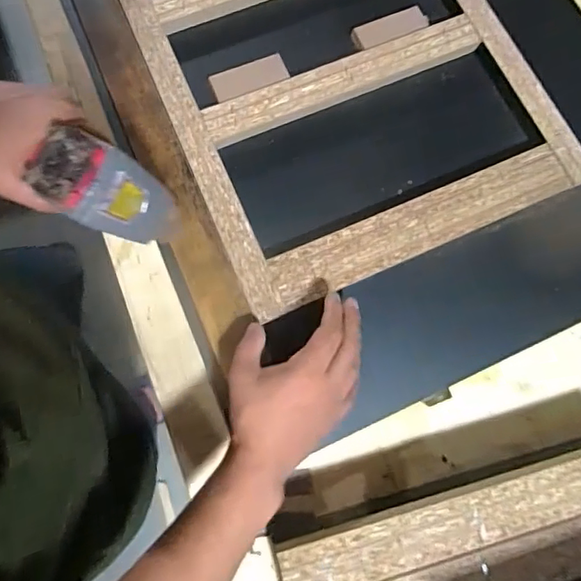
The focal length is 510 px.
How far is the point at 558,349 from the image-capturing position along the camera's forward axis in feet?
1.755

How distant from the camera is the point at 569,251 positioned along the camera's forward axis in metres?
0.559

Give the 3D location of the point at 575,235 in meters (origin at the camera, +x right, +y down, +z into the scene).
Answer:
(0.295, -0.065, 0.563)

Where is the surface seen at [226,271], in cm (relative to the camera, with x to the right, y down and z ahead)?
(-6.1, -2.2, 47.1)

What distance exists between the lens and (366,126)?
1.748 ft

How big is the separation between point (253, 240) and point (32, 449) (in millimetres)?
245

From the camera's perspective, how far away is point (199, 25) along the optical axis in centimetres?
52.1

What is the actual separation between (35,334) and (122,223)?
0.490 ft

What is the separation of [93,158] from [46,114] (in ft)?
0.194

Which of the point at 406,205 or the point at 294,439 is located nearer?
the point at 294,439

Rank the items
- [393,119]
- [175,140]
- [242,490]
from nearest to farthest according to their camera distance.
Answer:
1. [242,490]
2. [175,140]
3. [393,119]

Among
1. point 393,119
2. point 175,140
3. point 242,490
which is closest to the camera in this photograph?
point 242,490

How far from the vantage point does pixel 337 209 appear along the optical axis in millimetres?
512

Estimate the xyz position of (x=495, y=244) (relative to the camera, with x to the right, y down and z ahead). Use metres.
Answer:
(0.212, -0.055, 0.559)

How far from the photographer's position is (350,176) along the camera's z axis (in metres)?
0.522

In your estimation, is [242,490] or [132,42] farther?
[132,42]

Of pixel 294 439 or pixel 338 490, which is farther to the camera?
pixel 338 490

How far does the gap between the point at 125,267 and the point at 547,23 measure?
56.8cm

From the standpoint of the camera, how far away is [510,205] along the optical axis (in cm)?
51.8

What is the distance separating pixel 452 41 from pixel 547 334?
1.034ft

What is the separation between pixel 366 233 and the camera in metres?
0.490

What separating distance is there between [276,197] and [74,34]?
0.956ft

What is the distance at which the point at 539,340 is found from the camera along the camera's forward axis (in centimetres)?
53.0
